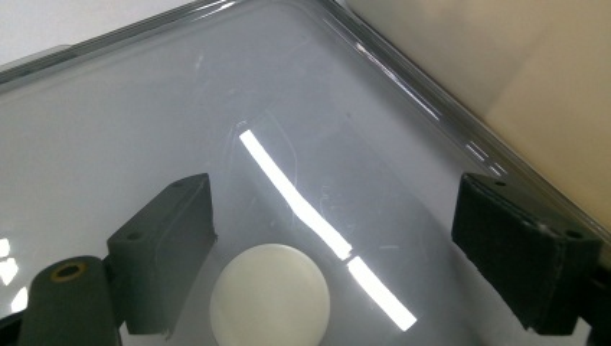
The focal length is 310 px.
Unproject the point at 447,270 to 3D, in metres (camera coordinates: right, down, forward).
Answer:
(0.047, 0.032, 0.102)

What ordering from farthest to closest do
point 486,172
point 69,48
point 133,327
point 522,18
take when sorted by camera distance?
point 69,48 > point 486,172 > point 522,18 > point 133,327

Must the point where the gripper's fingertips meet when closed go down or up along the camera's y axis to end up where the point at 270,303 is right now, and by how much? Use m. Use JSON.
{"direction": "down", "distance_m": 0.031}

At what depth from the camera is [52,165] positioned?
0.122 m

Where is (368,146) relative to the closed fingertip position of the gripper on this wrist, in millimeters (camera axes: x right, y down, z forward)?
(16, -19, 13)

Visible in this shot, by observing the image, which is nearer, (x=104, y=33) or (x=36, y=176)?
(x=36, y=176)

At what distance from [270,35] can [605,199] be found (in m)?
0.150

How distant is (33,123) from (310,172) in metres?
0.120

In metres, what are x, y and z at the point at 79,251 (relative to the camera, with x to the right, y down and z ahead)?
(-0.076, 0.027, 0.105)

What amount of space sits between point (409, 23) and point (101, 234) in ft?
0.479

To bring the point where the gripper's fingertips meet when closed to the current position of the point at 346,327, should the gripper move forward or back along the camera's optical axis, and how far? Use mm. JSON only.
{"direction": "back", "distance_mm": 19}

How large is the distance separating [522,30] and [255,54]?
0.107 meters

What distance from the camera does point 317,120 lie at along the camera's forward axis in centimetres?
13.2

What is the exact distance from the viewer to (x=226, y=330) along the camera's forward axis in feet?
0.299

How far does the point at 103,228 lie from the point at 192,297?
0.042 metres

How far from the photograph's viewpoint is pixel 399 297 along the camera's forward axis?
0.321 ft

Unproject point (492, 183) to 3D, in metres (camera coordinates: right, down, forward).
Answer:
(0.048, 0.003, 0.080)

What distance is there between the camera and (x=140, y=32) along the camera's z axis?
0.160m

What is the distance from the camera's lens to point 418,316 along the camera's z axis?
9.5 centimetres

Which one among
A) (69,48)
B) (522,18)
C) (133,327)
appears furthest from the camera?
(69,48)

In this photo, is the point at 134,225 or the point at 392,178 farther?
the point at 392,178

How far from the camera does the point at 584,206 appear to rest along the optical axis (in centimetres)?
10.7

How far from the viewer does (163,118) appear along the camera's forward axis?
132 millimetres

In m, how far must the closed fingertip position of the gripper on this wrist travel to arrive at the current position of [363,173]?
0.017

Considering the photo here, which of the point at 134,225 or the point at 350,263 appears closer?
the point at 134,225

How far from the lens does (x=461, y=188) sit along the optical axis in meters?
0.085

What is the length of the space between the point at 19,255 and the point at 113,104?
6.7cm
